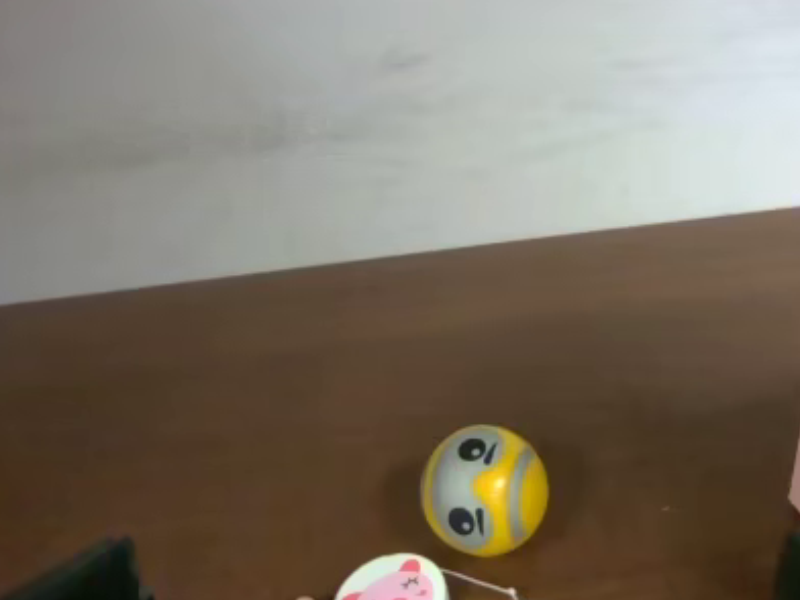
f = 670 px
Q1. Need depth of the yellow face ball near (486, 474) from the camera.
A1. 28 cm

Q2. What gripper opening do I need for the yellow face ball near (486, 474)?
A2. 6 cm

